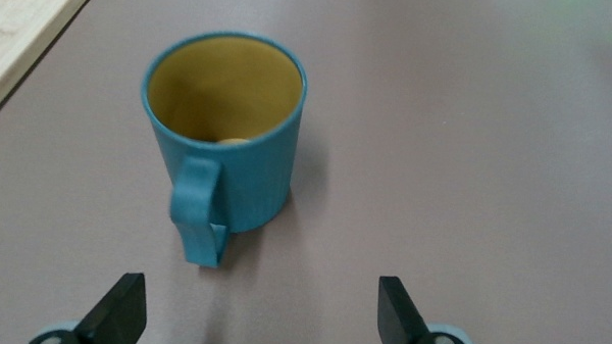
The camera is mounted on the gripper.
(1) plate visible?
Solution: No
(2) Would the tool's pointing direction hit within 1 inch of the cup at (226, 134)?
Solution: No
